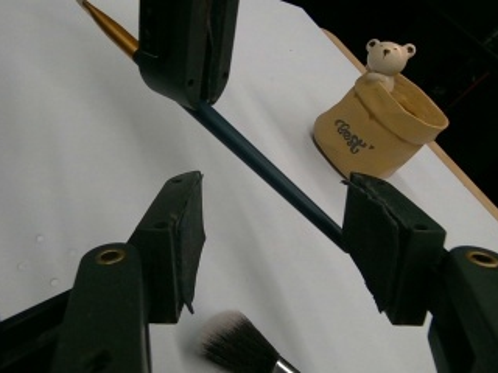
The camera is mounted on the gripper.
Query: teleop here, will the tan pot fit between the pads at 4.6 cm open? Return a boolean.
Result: false
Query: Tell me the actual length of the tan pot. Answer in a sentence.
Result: The true length of the tan pot, not its pixel size, is 9.8 cm.
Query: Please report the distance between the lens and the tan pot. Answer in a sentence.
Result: Judging by eye, the tan pot is 25.7 cm from the camera.
